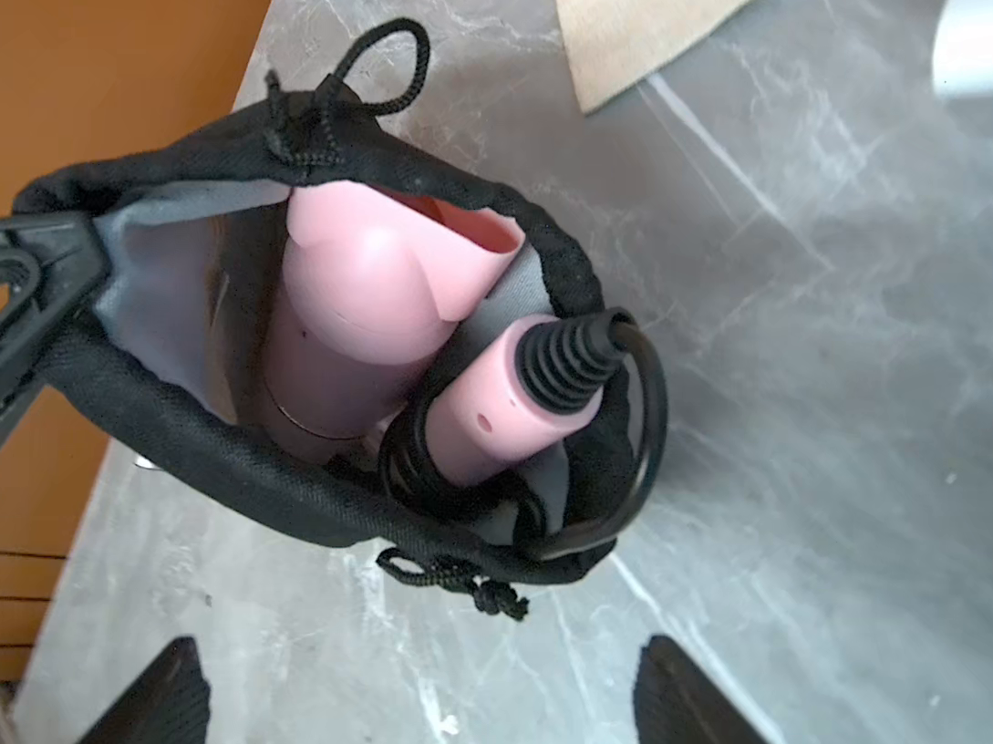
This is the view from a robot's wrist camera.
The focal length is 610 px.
Does the black pouch @ x=155, y=358 lie closer than 40 mm to the tips of the claw? no
Going by the picture from the wrist, should the gripper shift up or shift down to point at the pink hair dryer @ x=392, y=267? up
Would the pink hair dryer @ x=392, y=267 remain out ahead of the end effector after it moves 36 mm forward? yes
Find the left/right offset of the pink hair dryer @ x=392, y=267 relative to the tips of the gripper. Answer in mm. left: 8 mm
